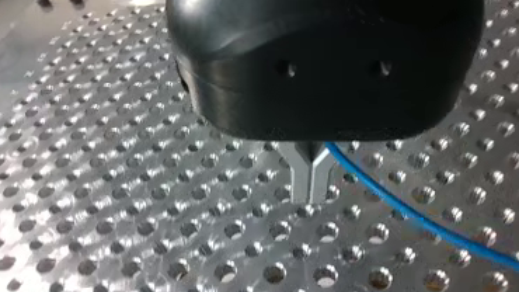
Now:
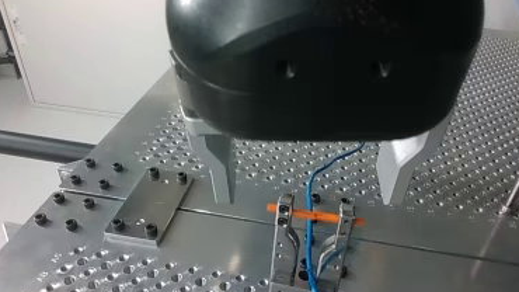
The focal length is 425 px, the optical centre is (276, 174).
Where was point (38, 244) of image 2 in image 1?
[45, 18]
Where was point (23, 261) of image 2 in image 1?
[32, 32]
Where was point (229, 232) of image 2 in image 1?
out of view
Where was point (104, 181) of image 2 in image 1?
out of view
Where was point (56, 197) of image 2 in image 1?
out of view
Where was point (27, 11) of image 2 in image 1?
out of view
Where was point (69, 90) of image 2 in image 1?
out of view
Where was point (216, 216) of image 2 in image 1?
out of view
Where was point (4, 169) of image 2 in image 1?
hidden
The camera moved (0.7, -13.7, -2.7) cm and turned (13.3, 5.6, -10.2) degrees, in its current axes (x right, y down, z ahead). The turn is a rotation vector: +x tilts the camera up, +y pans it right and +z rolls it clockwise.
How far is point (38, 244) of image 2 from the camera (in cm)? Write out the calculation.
Match in image 1: (45, 18)
Lens distortion: small
Without the rotation = (45, 18) rotated by (-13.3, -5.6, 10.2) degrees = (29, 76)
Parallax in y = 76 − 244 = -168 px
Pixels from centre = 76 − 174 = -98 px
Depth = (focal length × move down − pixels from centre × move ahead) ÷ parallax = (425 × (-13.7) − (-98) × (-2.7)) ÷ (-168) = (-5822.5 − 264.6) ÷ (-168) = -6087.1 ÷ (-168) = 36.2 cm
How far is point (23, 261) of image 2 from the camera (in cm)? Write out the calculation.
Match in image 1: (32, 32)
Lens distortion: small
Without the rotation = (32, 32) rotated by (-13.3, -5.6, 10.2) degrees = (12, 86)
Parallax in y = 86 − 261 = -175 px
Pixels from centre = 86 − 174 = -88 px
Depth = (focal length × move down − pixels from centre × move ahead) ÷ parallax = (425 × (-13.7) − (-88) × (-2.7)) ÷ (-175) = (-5822.5 − 237.6) ÷ (-175) = -6060.1 ÷ (-175) = 34.6 cm
